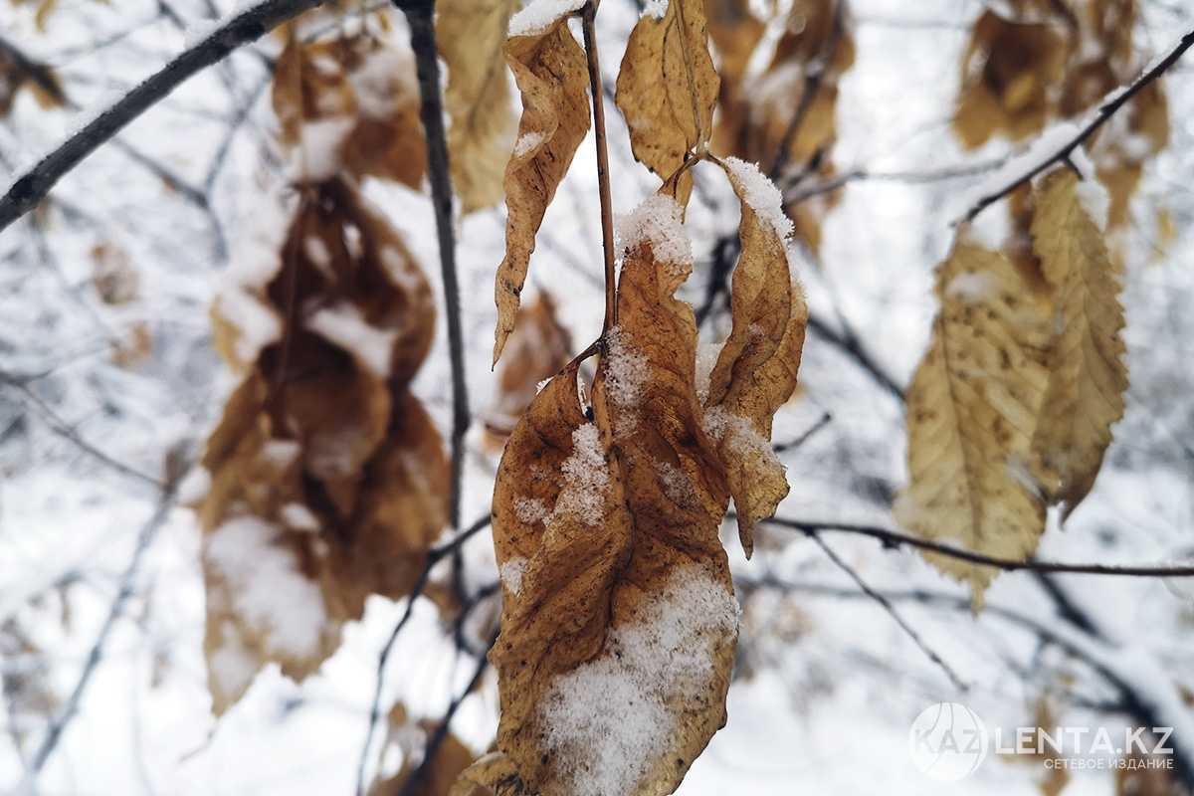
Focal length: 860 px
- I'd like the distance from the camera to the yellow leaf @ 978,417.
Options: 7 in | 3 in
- 7 in
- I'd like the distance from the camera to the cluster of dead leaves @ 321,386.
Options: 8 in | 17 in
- 8 in
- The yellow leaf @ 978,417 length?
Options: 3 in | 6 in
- 3 in
